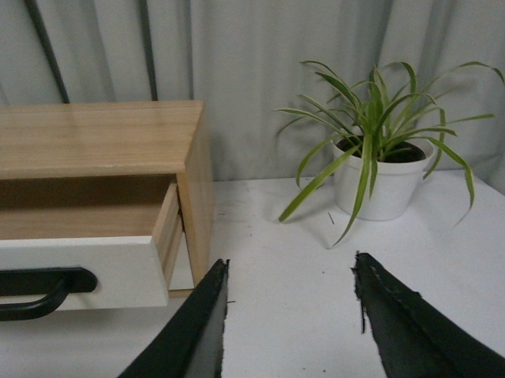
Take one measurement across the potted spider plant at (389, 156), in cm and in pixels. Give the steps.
True size ≈ 29.5 cm
Edge pixels: (389, 218), (390, 63)
Size in the image = √((390 - 389)² + (218 - 63)²) = 155 px
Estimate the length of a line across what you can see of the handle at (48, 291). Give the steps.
True size ≈ 3.4 cm
Edge pixels: (47, 269), (49, 313)
Size in the image = √((49 - 47)² + (313 - 269)²) = 44 px
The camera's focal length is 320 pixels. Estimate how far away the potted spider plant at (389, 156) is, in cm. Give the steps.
Depth = focal length · true size / size in the image = 320 · 29.5 / 155 = 60.9 cm
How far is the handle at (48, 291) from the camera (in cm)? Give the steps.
Depth = focal length · true size / size in the image = 320 · 3.4 / 44 = 24.7 cm
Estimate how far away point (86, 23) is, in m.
0.521
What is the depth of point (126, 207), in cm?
39.9
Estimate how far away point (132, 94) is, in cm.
57.5
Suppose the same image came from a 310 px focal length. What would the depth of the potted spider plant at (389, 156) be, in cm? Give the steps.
Depth = focal length · true size / size in the image = 310 · 29.5 / 155 = 59.0 cm
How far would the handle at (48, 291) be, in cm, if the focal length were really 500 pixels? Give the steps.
Depth = focal length · true size / size in the image = 500 · 3.4 / 44 = 38.6 cm
